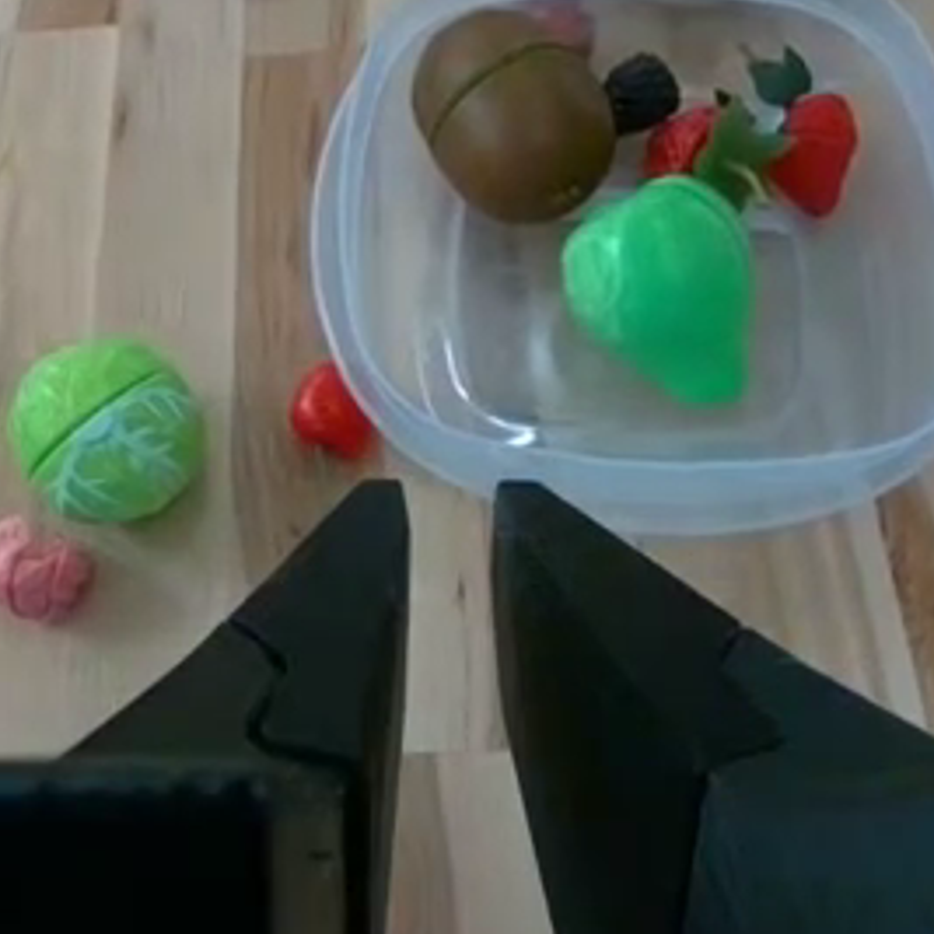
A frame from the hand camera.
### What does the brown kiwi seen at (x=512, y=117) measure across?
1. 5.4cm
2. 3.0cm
1.

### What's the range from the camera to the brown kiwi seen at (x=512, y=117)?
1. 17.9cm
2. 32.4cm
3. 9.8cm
2.

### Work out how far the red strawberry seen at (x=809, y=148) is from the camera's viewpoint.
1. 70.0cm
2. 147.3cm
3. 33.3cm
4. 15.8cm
3.

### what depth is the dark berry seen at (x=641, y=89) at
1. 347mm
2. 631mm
1.

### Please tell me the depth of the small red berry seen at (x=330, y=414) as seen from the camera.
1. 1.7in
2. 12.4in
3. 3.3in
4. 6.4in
2.

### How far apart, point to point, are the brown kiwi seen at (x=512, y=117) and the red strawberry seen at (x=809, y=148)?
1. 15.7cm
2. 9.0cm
2.

